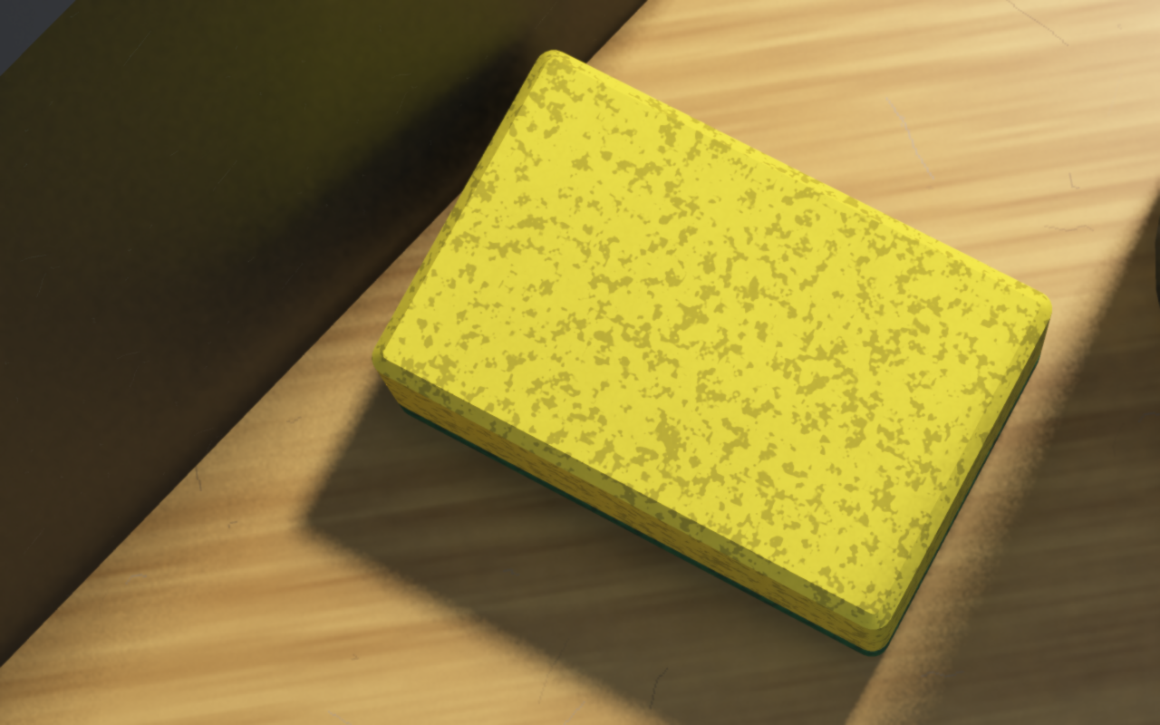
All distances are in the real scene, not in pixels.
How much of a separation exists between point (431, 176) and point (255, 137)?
7.7cm

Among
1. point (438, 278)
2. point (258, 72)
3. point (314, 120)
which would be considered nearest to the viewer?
point (258, 72)

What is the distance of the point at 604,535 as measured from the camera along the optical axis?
0.516 metres

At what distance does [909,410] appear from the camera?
48.1 centimetres

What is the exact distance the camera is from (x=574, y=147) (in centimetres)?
49.4

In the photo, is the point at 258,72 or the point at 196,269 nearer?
the point at 258,72

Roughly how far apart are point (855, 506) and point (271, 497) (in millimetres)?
99

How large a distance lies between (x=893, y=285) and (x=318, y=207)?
0.086 meters

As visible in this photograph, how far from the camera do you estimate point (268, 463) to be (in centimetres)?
52.3

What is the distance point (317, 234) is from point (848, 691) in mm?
109

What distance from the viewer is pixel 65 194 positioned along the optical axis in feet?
1.309

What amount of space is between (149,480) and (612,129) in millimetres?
91

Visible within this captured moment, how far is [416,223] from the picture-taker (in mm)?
522

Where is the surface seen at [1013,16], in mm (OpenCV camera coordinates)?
(70, -56, 529)

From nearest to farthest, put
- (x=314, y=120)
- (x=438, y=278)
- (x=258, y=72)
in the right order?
(x=258, y=72), (x=314, y=120), (x=438, y=278)

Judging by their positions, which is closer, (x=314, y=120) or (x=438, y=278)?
(x=314, y=120)

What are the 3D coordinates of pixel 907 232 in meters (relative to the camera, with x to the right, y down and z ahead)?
(0.049, -0.019, 0.488)

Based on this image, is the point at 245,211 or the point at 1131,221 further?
the point at 1131,221

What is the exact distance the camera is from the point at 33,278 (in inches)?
16.16

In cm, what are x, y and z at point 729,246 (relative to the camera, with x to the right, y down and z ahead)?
(2.2, -1.7, 48.9)

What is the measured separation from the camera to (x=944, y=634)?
1.667 ft

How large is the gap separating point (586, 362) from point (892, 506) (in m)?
0.050

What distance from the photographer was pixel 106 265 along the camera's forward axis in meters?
0.427
